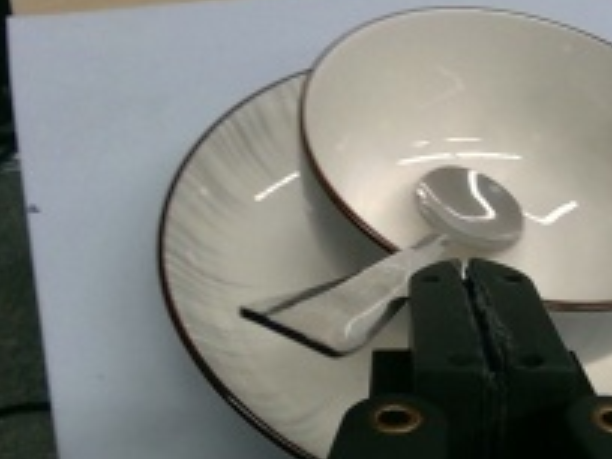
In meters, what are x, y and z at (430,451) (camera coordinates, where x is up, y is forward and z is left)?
(-0.023, 0.065, -0.013)

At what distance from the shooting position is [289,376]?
183 mm

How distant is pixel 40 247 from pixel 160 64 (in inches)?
4.26

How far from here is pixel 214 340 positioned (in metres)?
0.180

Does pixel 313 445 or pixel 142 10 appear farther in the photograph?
pixel 142 10

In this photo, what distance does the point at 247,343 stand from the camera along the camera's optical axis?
18.8 cm

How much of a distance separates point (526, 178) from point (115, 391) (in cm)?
14.3

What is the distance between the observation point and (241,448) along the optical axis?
0.599 ft

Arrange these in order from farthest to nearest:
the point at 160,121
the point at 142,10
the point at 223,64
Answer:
the point at 142,10, the point at 223,64, the point at 160,121

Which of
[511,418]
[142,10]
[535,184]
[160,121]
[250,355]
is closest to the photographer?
[511,418]

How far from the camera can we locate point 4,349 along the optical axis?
97.7 centimetres

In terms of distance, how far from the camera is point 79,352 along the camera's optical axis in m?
0.204

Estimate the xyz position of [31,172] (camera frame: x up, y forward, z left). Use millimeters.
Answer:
(20, 255, 97)

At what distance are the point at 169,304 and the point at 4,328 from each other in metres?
0.918

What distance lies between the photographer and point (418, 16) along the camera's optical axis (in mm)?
196

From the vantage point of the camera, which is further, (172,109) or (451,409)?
(172,109)

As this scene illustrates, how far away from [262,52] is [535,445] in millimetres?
265

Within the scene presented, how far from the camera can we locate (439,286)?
0.107 m

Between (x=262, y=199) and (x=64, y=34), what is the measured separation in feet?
0.473

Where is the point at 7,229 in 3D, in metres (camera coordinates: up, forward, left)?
(-0.003, 1.131, 0.472)

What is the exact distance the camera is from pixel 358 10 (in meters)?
0.342

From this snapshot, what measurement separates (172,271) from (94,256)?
0.170ft
